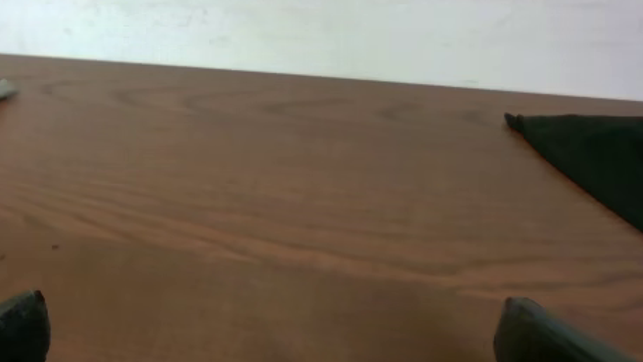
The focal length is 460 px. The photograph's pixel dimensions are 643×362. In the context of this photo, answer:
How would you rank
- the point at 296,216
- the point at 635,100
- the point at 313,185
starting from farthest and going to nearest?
the point at 635,100
the point at 313,185
the point at 296,216

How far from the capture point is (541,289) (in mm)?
329

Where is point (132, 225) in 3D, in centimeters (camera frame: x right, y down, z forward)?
(-15.3, 3.6, 35.5)

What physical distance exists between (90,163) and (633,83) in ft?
2.00

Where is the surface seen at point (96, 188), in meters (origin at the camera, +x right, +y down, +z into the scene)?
(-0.202, 0.007, 0.389)

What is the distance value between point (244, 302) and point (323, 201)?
12.3 centimetres

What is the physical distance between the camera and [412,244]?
356 mm

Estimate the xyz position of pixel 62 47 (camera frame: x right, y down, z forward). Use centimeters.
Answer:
(-38.9, -20.1, 63.8)

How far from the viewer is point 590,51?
54.9cm

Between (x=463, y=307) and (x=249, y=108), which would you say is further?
(x=249, y=108)

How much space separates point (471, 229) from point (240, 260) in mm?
183

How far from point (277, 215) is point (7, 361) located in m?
0.30

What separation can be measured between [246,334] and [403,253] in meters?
0.13

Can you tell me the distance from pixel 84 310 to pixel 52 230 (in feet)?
0.31

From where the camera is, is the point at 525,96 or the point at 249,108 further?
the point at 525,96

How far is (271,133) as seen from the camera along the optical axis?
18.88 inches

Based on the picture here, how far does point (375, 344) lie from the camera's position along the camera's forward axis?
0.28 metres

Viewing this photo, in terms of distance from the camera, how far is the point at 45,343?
0.09m

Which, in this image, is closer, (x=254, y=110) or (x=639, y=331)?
(x=639, y=331)

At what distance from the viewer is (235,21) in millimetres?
581

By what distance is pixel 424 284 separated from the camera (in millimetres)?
326

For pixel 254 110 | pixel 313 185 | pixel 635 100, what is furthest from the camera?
pixel 635 100

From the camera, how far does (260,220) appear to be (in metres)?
0.37
